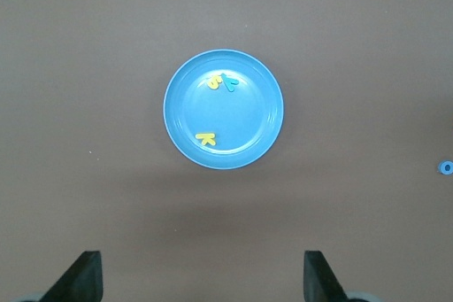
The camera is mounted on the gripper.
The end effector reaches the blue plate at (224, 103) with its fingertips after moving 0.7 centimetres right, 6.9 centimetres up and 42.4 centimetres forward.
